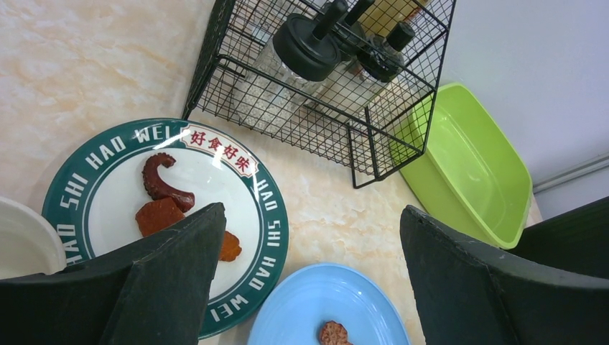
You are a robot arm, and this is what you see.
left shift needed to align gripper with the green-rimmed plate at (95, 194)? yes
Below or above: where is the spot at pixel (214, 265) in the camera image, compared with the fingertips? below
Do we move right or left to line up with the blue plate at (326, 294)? right
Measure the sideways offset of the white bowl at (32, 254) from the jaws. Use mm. 171 mm to the left
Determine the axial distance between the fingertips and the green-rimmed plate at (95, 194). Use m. 0.065 m
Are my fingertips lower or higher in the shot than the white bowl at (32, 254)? higher
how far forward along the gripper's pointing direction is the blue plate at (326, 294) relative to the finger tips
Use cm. 3.2 cm
